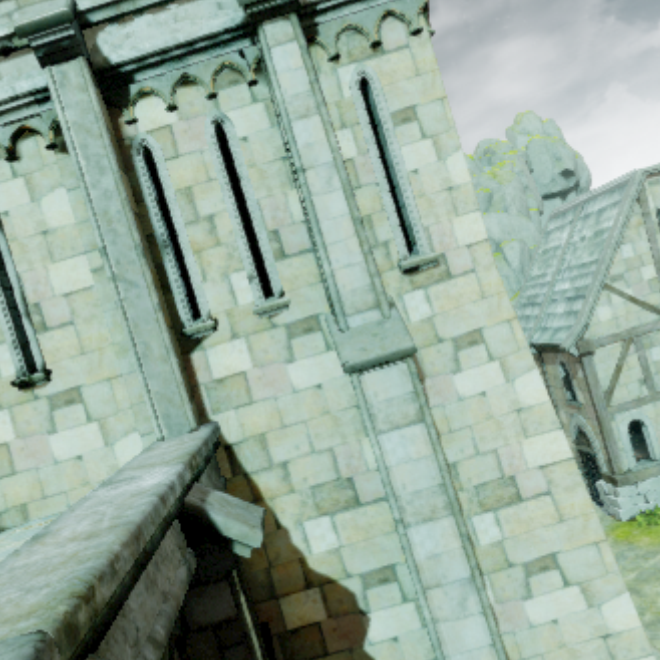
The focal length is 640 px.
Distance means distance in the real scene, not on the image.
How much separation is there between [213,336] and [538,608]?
5258 mm

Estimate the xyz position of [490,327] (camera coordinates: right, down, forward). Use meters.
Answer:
(1.97, -0.01, 8.32)

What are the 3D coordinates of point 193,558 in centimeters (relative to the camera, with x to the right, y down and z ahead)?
(-111, 185, 500)

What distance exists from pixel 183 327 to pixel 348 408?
232 centimetres

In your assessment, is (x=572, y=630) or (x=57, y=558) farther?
(x=572, y=630)

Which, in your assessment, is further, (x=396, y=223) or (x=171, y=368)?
(x=396, y=223)

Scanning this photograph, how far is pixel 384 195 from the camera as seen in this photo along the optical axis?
27.1 ft

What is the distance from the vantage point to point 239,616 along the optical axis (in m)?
5.12

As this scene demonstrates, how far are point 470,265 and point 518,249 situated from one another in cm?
3569

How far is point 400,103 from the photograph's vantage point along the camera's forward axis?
8.33 m

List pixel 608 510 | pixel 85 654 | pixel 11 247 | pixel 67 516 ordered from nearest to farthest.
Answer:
1. pixel 85 654
2. pixel 67 516
3. pixel 11 247
4. pixel 608 510

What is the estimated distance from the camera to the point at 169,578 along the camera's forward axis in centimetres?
430

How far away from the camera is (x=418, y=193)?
328 inches

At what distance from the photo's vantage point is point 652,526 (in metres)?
25.8

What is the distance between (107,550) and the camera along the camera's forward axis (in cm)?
299

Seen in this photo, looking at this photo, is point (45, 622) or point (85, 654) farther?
point (85, 654)

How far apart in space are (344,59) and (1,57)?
4.25 meters

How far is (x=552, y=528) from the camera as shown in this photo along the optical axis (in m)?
8.13

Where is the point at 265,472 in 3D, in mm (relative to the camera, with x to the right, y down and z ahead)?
(-835, 1813, 8001)

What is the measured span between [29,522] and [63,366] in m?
2.04

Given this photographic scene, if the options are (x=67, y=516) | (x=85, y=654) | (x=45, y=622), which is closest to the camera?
(x=45, y=622)

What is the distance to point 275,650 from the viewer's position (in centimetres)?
781

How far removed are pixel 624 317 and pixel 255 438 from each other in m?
23.2
